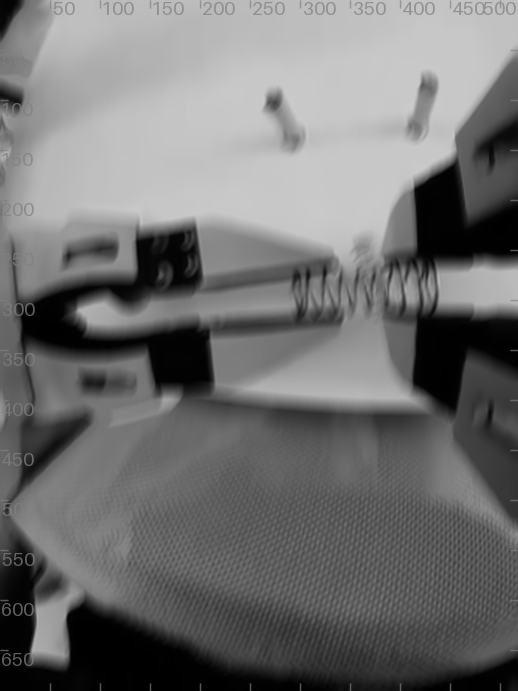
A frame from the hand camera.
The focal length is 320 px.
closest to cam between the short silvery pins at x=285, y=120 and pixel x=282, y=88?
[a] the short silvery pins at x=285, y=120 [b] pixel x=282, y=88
a
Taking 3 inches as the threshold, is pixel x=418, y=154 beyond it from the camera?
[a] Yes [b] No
a
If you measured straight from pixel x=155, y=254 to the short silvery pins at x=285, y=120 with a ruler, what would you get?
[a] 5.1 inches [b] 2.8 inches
a
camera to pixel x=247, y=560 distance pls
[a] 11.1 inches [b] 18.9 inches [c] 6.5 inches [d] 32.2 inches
c
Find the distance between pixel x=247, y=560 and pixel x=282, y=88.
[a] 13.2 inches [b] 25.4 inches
a
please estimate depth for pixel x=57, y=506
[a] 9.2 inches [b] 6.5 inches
b
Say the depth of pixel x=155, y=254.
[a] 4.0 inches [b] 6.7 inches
a
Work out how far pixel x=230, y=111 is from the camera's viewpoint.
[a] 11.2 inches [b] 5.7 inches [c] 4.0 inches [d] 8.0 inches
d
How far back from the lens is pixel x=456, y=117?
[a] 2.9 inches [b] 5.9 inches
b
